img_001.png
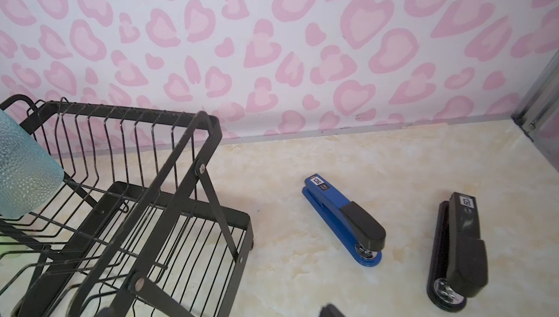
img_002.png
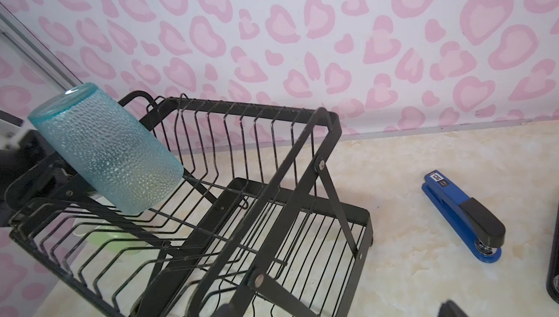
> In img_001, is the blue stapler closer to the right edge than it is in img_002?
no
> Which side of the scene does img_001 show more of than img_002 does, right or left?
right
